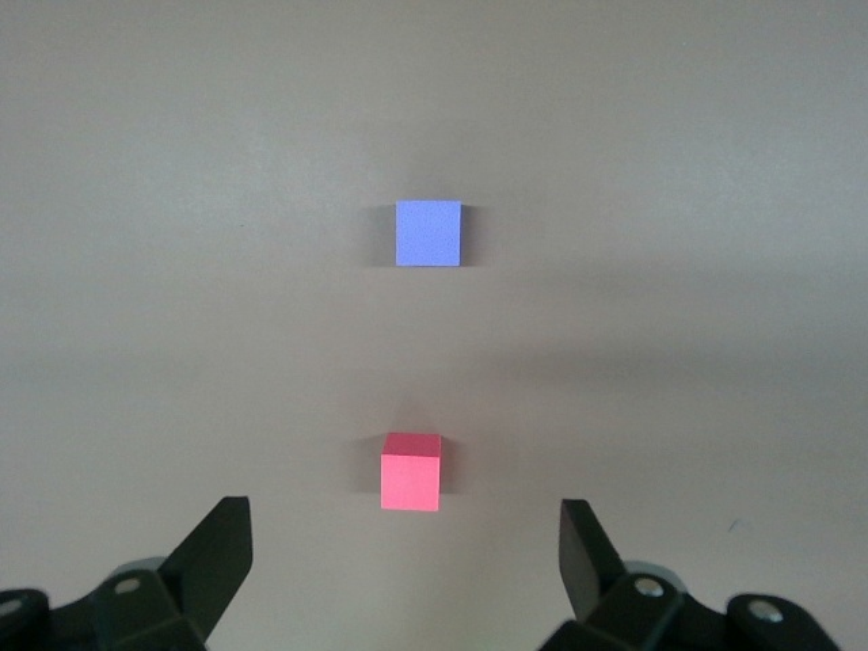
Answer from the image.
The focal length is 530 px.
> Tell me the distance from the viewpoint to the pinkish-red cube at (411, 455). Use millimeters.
Around 548mm.
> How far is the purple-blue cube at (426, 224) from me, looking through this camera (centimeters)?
Maybe 49.4cm.
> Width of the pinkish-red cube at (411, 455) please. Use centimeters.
Roughly 5.9cm.
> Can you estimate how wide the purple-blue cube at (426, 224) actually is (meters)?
Roughly 0.059m.
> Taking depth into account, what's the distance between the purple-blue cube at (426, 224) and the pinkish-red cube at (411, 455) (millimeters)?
It comes to 236mm.
